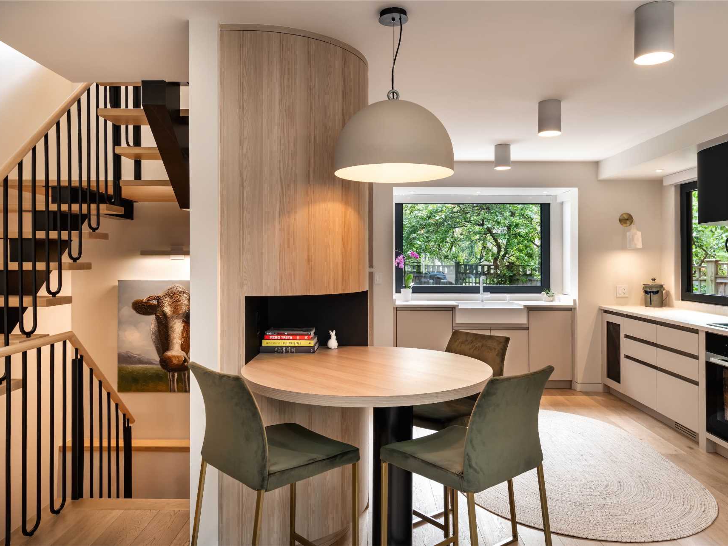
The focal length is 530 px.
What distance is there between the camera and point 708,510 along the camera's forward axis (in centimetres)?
274

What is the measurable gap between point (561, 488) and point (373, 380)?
5.64ft

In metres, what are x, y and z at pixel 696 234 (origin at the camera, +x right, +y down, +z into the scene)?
(3.03, -0.35, 4.74)

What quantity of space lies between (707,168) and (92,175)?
16.3 feet

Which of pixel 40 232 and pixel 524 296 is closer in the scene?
pixel 40 232

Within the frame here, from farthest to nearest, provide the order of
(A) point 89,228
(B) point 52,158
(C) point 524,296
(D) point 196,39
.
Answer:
(C) point 524,296 > (B) point 52,158 > (A) point 89,228 > (D) point 196,39

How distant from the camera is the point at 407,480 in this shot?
2.14 m

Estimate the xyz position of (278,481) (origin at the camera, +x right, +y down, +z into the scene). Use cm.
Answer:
(-29, 70, 179)

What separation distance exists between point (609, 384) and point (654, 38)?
390 cm

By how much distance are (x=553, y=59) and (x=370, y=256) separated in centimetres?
228

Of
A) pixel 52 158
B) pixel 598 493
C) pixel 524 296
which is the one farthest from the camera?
pixel 524 296

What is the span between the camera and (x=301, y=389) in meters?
1.90

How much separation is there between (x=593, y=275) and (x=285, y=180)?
3.97 metres

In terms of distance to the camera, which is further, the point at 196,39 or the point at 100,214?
the point at 100,214

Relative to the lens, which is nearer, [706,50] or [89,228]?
[706,50]

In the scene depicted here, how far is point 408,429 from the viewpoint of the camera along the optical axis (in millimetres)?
2129

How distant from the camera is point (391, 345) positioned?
17.4 ft

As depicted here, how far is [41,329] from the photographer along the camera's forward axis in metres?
4.31

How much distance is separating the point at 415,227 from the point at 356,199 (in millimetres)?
3425

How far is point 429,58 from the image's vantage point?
2.67 metres

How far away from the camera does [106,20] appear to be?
2.29 metres

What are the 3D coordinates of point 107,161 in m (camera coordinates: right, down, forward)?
(-2.03, -0.88, 4.24)

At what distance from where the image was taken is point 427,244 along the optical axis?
6.04m
